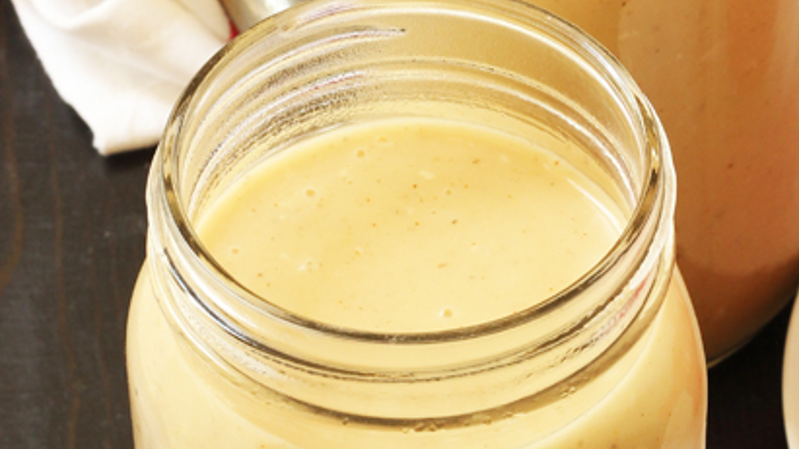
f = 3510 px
**Question:** How far apart, point to point, are pixel x=621, y=288 and the threaded jar neck at x=413, y=82? Give it in cm. Round it. Answer in JSON.
**Answer:** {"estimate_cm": 8}

**Question:** Quick sanity check: the threaded jar neck at x=413, y=82 more than 30 cm out from the camera? Answer in JSON.
**Answer:** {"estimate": true}

**Question:** Relative to the camera, is pixel x=380, y=284 nearer than pixel x=786, y=189? Answer in JSON.
**Answer:** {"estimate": true}

**Question:** how far away is pixel x=226, y=210 from the camera in this shot
Give it in cm. Round it. Answer in JSON.
**Answer:** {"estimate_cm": 60}

**Question:** Depth estimate for pixel x=621, y=288, please. Give it in cm. Round it. Answer in JSON.
**Answer:** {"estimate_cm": 56}

